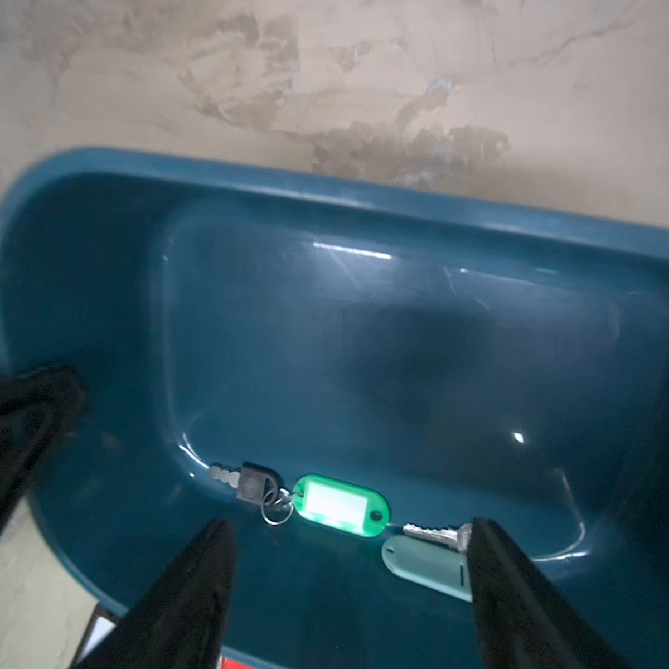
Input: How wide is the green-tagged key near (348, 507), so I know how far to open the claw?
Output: 0.8in
